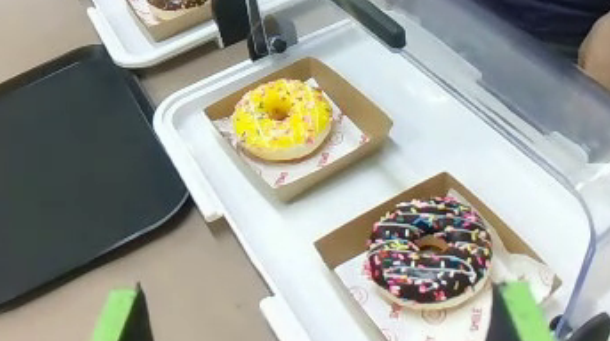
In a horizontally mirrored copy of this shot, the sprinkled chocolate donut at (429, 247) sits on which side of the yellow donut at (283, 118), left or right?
Left.
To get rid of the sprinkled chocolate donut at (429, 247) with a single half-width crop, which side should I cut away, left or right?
Right.
